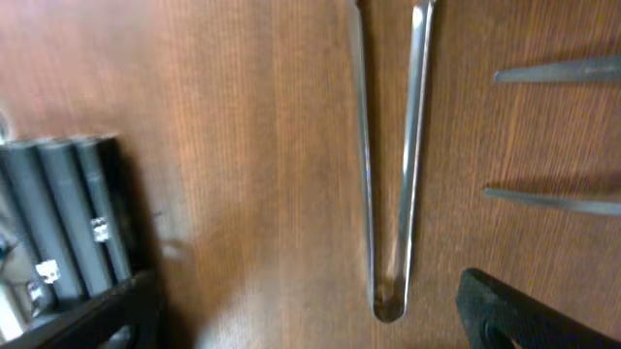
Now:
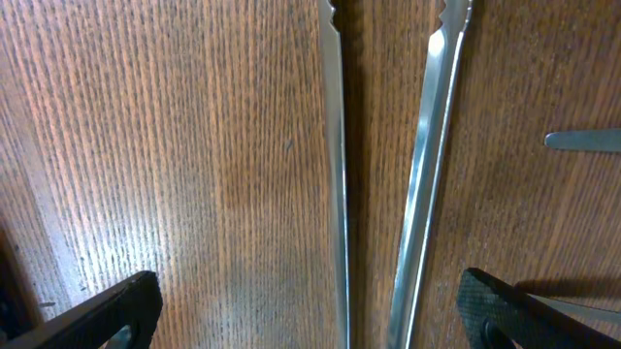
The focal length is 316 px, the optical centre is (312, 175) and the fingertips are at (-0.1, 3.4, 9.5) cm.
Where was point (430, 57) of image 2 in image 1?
[413, 28]
